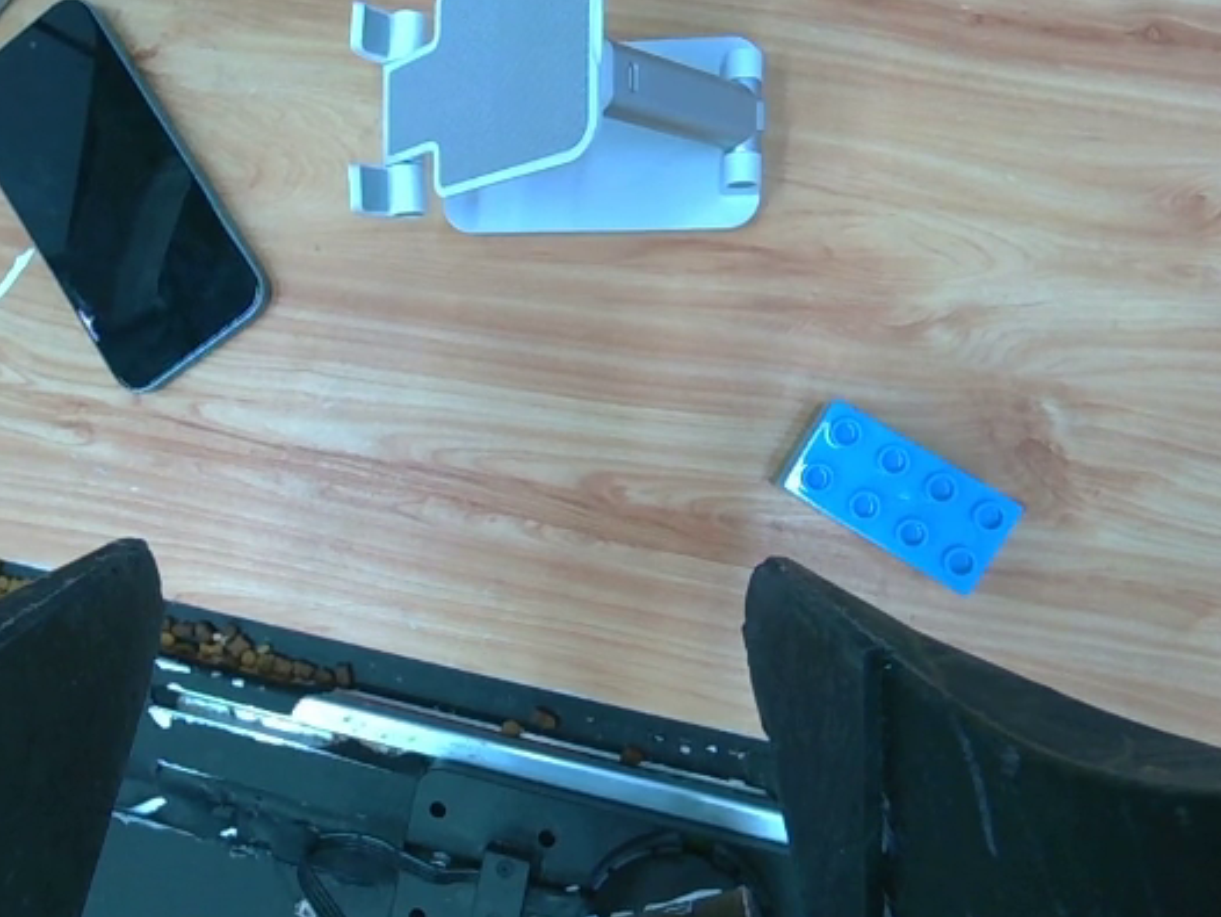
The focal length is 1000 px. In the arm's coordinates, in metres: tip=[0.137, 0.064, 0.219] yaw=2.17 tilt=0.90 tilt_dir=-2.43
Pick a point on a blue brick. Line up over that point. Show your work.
Blue brick: at (862, 474)
Spot straight below the gripper: (565, 500)
Offset right in the image: about 0.094 m
Offset up in the image: about 0.008 m
Image right, in the arm's axes = (cos(yaw), sin(yaw)) = (cos(2.17), sin(2.17)) = (-0.564, 0.826)
Image up, in the arm's axes = (-sin(yaw), cos(yaw)) = (-0.826, -0.564)
Move = offset right * image right + offset up * image up = 0.094 * (-0.564, 0.826) + 0.008 * (-0.826, -0.564) = (-0.060, 0.073) m
New position = tip + move = (0.137, 0.064) + (-0.060, 0.073) = (0.077, 0.137) m
Distance to move = sqrt((-0.060)^2 + 0.073^2) = 0.094 m
Already lined up (within 0.02 m)? 0.094 >= 0.02, so no
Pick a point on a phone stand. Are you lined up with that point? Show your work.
Phone stand: at (588, 135)
Spot straight below the gripper: (565, 500)
Offset right in the image: about 0.015 m
Offset up in the image: about 0.099 m
Image right, in the arm's axes = (cos(yaw), sin(yaw)) = (cos(2.17), sin(2.17)) = (-0.564, 0.826)
Image up, in the arm's axes = (-sin(yaw), cos(yaw)) = (-0.826, -0.564)
Move = offset right * image right + offset up * image up = 0.015 * (-0.564, 0.826) + 0.099 * (-0.826, -0.564) = (-0.090, -0.043) m
New position = tip + move = (0.137, 0.064) + (-0.090, -0.043) = (0.047, 0.021) m
Distance to move = sqrt((-0.090)^2 + (-0.043)^2) = 0.100 m
Lined up (within 0.02 m)? 0.100 >= 0.02, so no
